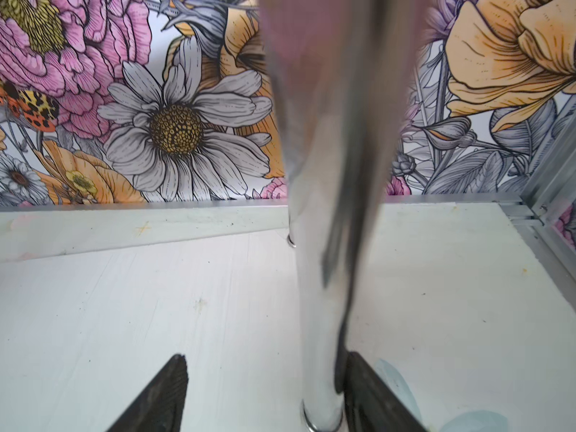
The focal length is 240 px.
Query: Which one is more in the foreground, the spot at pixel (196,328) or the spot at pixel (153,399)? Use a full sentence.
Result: Comparing the spot at pixel (196,328) with the spot at pixel (153,399), the nearer to the camera is the spot at pixel (153,399).
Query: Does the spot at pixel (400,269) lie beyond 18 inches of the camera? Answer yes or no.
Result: No.
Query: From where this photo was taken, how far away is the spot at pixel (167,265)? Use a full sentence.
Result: The estimated depth of the spot at pixel (167,265) from the camera is 10.8 inches.
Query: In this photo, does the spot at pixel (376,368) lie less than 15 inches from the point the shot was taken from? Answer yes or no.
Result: Yes.
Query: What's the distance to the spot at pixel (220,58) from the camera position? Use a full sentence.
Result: The distance between the camera and the spot at pixel (220,58) comes out to 13.1 inches.
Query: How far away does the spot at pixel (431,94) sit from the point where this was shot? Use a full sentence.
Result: The depth of the spot at pixel (431,94) is 13.7 inches.
